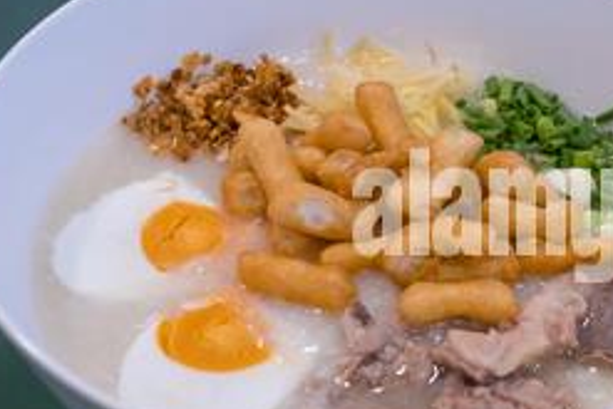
Estimate the real-world distance between the fried dough stick piece near (291, 187) and the sliced pork near (517, 340). Reply in plain English.
My estimate is 65 millimeters.
Measure the width of the fried dough stick piece near (291, 187) from the image. Reply in plain English.
Just about 10 millimeters.
Tell me how long the fried dough stick piece near (291, 187) is, end to end. Reply in plain English.
Maybe 34 millimeters.
